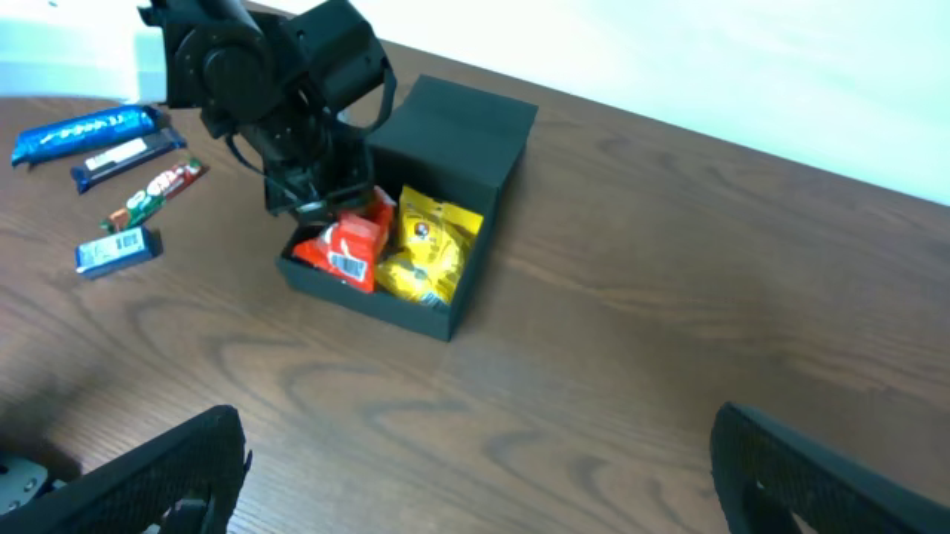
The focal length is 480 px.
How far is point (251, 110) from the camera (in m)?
0.333
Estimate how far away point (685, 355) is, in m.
0.573
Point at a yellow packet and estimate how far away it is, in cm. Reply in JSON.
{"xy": [420, 273], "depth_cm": 55.1}
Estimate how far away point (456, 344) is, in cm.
56.1
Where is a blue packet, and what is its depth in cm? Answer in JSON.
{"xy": [104, 128], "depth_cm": 64.7}
